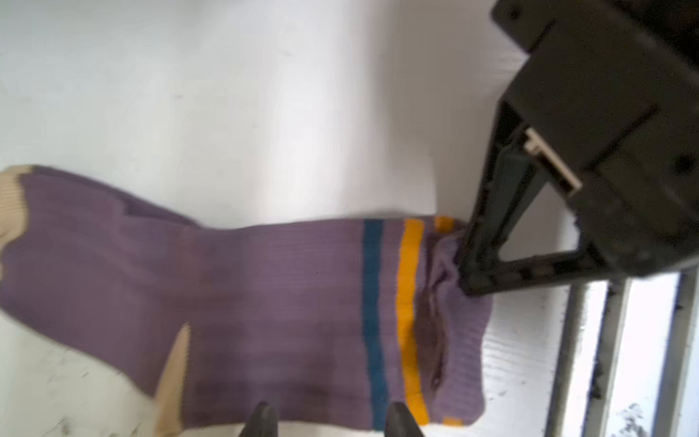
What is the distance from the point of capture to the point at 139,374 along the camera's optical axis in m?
0.168

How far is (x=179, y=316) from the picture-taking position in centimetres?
16.5

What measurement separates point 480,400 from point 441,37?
0.173 m

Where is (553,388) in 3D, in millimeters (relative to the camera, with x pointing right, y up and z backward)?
(102, -81, -159)

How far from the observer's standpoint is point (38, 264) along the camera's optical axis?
0.561 ft

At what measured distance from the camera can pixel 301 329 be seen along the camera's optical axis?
0.532 ft

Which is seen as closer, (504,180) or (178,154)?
(504,180)

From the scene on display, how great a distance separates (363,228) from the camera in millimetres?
163

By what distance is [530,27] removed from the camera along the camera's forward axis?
3.20 inches

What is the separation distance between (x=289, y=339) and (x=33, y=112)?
8.06 inches

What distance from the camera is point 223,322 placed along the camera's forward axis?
6.44 inches

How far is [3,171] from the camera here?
0.185m

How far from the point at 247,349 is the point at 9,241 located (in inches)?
6.09

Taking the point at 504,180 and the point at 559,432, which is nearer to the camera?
the point at 504,180

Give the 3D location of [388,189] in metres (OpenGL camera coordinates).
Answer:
(0.020, 0.014, -0.171)

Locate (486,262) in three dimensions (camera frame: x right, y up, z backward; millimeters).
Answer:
(60, -19, -142)

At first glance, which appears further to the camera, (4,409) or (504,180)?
(4,409)

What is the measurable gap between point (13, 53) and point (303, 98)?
18.8cm

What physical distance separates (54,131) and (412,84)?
0.214 m

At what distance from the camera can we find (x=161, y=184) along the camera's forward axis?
0.585ft

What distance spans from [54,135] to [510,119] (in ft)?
0.805
